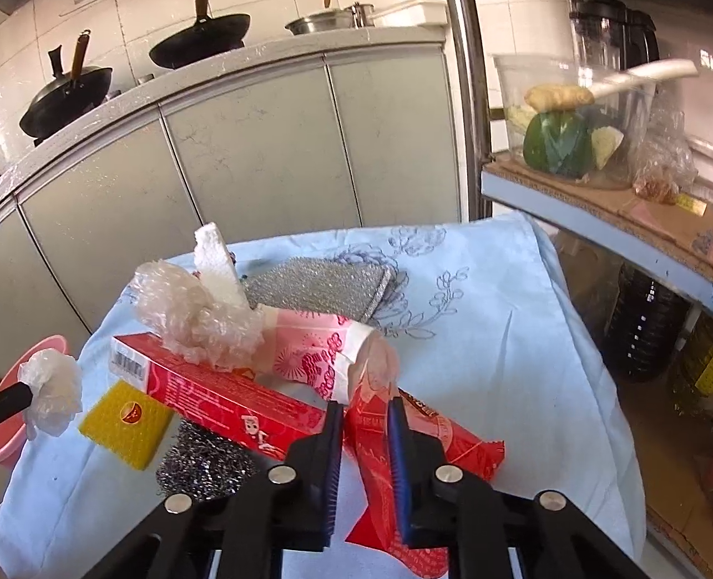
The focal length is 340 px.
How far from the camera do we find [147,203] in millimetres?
644

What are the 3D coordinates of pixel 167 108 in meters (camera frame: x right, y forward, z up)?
(-0.401, 0.574, 0.395)

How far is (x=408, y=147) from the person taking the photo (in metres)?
0.91

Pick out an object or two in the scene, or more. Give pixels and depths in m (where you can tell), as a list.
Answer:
- metal shelf (640, 216): 0.266 m
- red box (218, 389): 0.163 m
- red plastic wrapper (385, 490)
- pink cup (318, 355): 0.215 m
- grey scouring cloth (318, 288): 0.305 m

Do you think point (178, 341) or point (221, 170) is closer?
point (178, 341)

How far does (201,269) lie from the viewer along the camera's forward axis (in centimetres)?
23.1

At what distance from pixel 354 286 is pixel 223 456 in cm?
18.1

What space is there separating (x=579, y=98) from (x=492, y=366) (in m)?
0.31

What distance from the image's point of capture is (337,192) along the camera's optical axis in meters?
0.88

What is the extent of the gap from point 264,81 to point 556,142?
2.035 ft

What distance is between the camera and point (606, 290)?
528 millimetres

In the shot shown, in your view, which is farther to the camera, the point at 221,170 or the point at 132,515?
the point at 221,170

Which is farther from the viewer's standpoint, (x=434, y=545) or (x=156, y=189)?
(x=156, y=189)

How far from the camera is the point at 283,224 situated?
843mm

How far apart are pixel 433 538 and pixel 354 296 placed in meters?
0.24

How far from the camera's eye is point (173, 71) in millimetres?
531

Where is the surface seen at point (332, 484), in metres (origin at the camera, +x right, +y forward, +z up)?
(-0.006, 0.076, -0.049)

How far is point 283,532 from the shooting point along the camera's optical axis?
0.193ft
